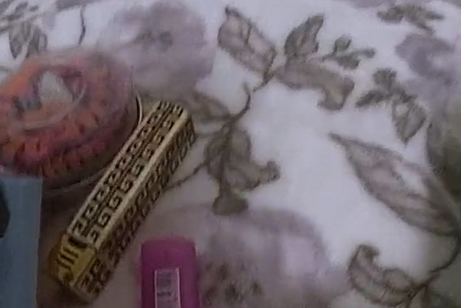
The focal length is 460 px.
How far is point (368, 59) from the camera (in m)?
0.204
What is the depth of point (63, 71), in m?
0.186
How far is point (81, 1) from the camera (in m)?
0.256
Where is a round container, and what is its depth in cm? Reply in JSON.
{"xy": [57, 121], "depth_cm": 17.4}
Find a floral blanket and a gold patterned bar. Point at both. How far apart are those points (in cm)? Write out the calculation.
Floral blanket: pixel (288, 54), depth ≈ 21.0 cm
Gold patterned bar: pixel (124, 211), depth ≈ 15.7 cm
Offset across the image ≈ 10.1 cm
Depth offset = 21.0 − 15.7 = 5.3 cm
Straight-line distance = √(offset across the image² + depth offset²) = √(10.1² + 5.3²) = 11.4 cm
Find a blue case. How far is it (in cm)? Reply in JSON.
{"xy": [12, 278], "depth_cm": 12.3}
